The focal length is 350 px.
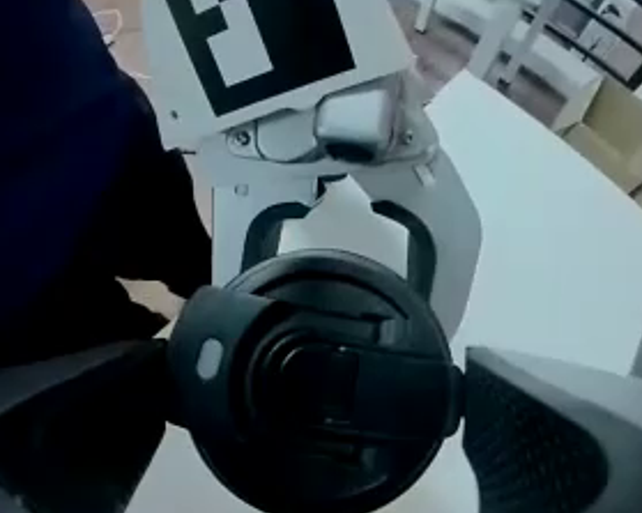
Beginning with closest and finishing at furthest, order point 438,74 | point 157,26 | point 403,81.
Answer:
point 157,26, point 403,81, point 438,74

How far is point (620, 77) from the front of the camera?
107.2 cm

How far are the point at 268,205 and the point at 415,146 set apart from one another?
0.215 ft

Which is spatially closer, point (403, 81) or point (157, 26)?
point (157, 26)

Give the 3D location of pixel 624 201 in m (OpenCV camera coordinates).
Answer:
(0.361, -0.047, 0.332)

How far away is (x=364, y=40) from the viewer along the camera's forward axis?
85 millimetres

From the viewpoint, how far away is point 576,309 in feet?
0.980

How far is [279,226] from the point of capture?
171 millimetres

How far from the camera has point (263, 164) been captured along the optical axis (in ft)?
0.441

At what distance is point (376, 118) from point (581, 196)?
0.364 meters

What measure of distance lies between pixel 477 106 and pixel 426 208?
0.314 metres

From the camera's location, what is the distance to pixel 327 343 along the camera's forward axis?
0.092 meters

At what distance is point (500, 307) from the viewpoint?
11.79 inches

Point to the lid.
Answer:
(311, 383)

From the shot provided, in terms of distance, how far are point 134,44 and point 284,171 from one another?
5.710ft

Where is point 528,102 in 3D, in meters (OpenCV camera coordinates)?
(0.946, -0.654, 1.311)

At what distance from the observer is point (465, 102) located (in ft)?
1.192

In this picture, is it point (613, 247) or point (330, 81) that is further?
point (613, 247)
